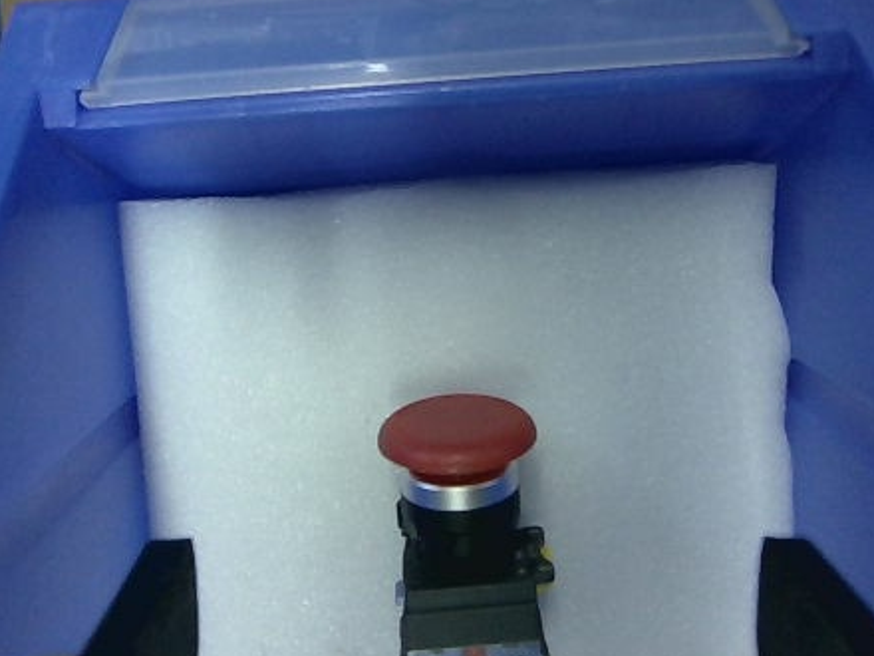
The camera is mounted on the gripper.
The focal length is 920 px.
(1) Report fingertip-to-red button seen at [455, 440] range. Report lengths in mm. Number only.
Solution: 52
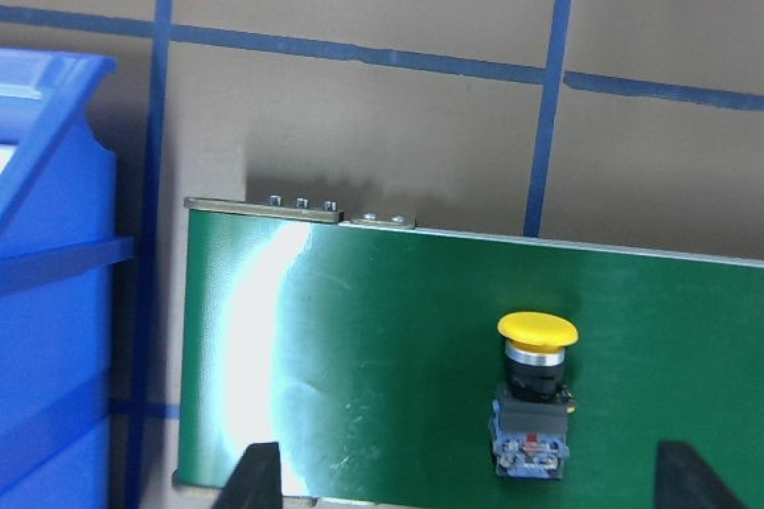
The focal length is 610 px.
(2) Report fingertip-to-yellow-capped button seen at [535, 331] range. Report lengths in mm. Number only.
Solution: 158
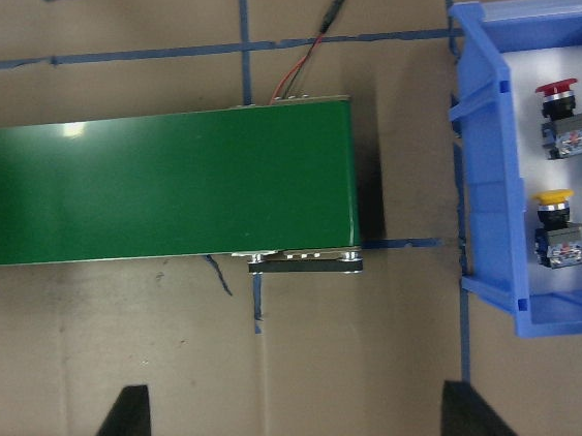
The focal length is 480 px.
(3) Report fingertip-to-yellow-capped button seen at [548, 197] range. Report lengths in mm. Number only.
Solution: 440
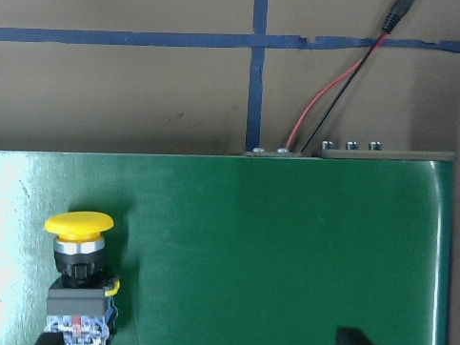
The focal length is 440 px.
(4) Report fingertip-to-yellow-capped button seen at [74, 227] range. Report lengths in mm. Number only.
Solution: 115
